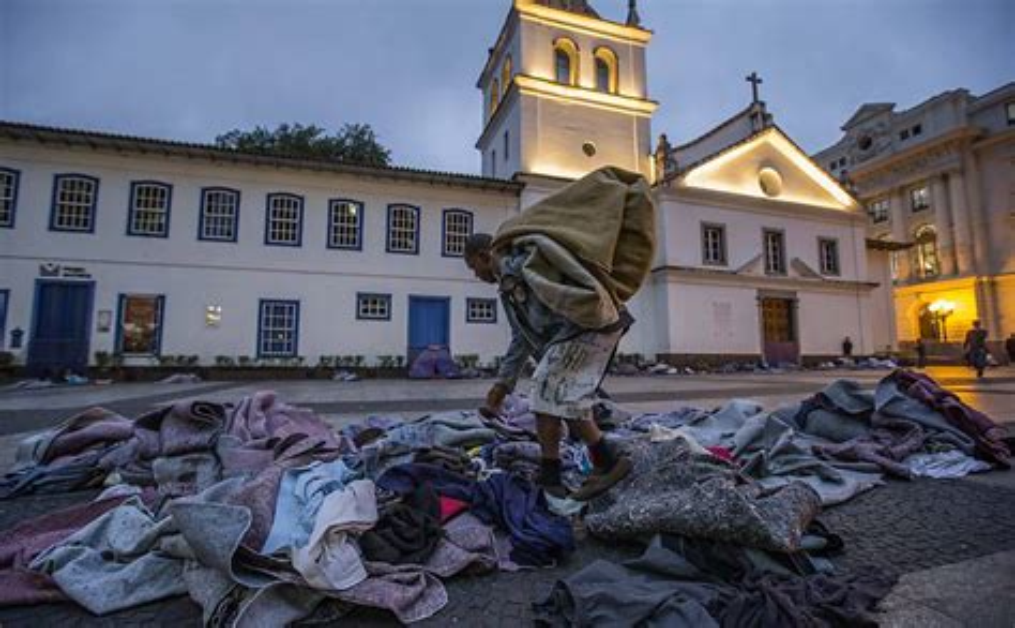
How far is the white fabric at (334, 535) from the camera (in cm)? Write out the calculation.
Edge pixels: (348, 483), (348, 589)
Physical size ≈ 35.7 cm
Size in pixels = 589 − 483 = 106 px
Focal length ≈ 450 px
Distance = focal length × physical size / size in pixels = 450 × 35.7 / 106 = 151.6 cm
